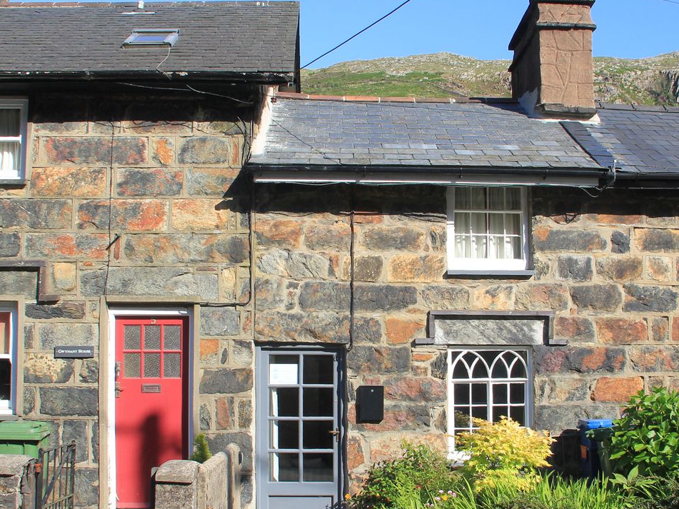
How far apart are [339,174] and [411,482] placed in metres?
3.64

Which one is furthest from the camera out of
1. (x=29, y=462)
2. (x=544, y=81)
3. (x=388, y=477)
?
(x=544, y=81)

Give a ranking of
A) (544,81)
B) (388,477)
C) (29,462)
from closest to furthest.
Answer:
(29,462) < (388,477) < (544,81)

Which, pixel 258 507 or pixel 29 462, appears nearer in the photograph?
pixel 29 462

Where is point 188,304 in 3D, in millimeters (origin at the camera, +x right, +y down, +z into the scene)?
(-1820, 605, 9486)

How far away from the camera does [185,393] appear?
31.4 feet

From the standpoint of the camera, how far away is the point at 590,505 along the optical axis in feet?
23.9

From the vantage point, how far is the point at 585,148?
10.2m

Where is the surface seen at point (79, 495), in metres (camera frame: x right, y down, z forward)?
(-3.07, 2.85, 9.20)

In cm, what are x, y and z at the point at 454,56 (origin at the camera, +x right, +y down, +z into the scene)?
(1128, -1937, 7808)

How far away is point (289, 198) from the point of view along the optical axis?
380 inches

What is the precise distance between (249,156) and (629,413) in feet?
17.0

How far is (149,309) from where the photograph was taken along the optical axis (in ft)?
31.4

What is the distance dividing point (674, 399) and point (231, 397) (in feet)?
16.2

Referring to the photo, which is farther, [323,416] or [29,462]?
[323,416]

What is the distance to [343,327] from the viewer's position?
9.45 m

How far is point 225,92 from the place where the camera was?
9790mm

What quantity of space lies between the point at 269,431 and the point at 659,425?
4440 mm

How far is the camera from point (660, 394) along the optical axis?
8051 mm

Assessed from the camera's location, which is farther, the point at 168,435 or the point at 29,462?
the point at 168,435

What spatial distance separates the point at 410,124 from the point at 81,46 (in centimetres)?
452

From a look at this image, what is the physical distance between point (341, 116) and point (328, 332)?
3633 millimetres

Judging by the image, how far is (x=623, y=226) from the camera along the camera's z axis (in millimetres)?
9922
